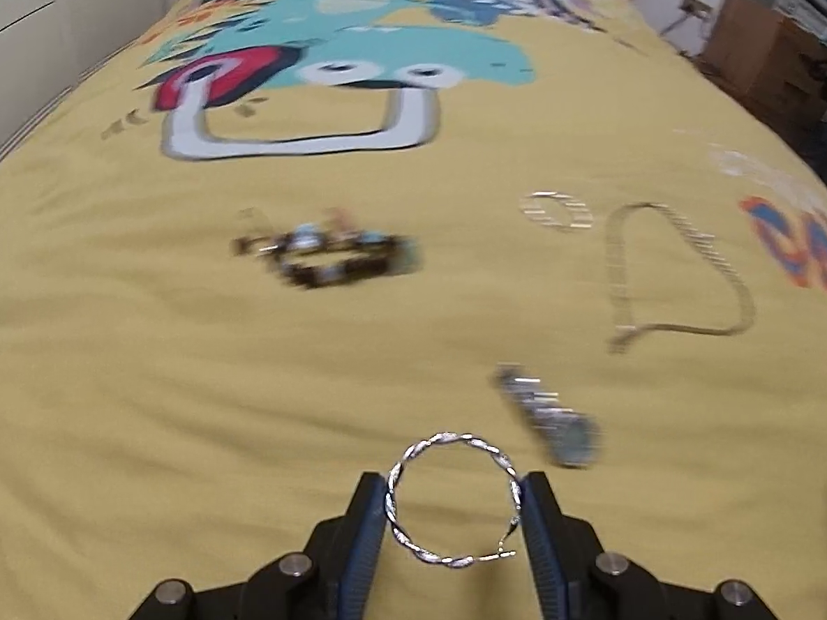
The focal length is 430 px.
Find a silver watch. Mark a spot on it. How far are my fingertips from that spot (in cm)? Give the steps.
Where the fingertips would meet: at (454, 483), depth ≈ 13.1 cm
Silver watch: at (550, 422), depth ≈ 18.5 cm
Forward = object depth - fingertip depth = 18.5 - 13.1 = 5.4 cm
Right of the fingertips ≈ 4.2 cm
Down from the fingertips ≈ -1.2 cm
Total distance = √(forward² + right² + down²) = √(5.4² + 4.2² + (-1.2)²) = 6.9 cm
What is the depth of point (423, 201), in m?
0.24
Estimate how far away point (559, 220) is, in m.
0.25
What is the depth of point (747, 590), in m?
0.06
